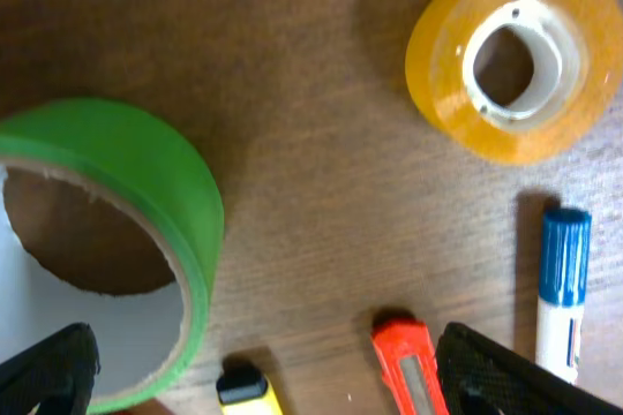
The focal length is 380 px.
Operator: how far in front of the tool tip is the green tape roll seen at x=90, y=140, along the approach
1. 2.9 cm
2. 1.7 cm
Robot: 2
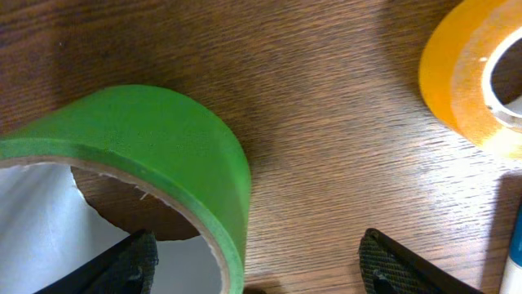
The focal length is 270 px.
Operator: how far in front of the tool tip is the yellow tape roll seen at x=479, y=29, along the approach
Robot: 1.2 cm.
